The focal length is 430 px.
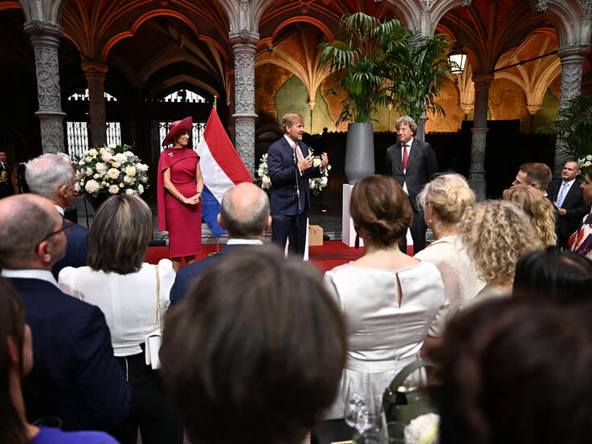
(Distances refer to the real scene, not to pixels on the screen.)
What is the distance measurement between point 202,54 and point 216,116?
36.9 ft

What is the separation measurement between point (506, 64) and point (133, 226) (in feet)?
58.7

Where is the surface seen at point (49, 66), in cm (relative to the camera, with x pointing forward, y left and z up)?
(680, 390, 247)

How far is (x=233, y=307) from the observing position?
651mm

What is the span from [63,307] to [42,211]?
1.10ft

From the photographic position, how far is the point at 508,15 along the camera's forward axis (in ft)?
39.0

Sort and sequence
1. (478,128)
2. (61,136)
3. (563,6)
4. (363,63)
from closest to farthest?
1. (363,63)
2. (61,136)
3. (563,6)
4. (478,128)

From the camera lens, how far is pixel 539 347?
475mm

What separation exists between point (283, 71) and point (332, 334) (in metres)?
15.6

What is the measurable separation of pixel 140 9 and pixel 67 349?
11.4 metres

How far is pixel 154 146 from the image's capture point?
1494cm

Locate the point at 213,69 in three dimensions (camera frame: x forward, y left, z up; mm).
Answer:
(15112, 2895, 5337)

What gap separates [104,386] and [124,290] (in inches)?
18.1

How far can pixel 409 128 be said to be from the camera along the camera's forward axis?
16.7 feet

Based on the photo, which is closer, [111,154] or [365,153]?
[111,154]

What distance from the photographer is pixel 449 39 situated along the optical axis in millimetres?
12438

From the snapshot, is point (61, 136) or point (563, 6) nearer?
point (61, 136)

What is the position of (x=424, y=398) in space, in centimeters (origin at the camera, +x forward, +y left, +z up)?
(122, -36, -49)

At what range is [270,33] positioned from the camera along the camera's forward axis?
37.3 feet

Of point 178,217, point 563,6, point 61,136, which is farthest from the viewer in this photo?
point 563,6

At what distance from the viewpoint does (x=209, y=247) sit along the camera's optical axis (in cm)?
680

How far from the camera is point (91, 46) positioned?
10679 mm

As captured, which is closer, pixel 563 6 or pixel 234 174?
pixel 234 174
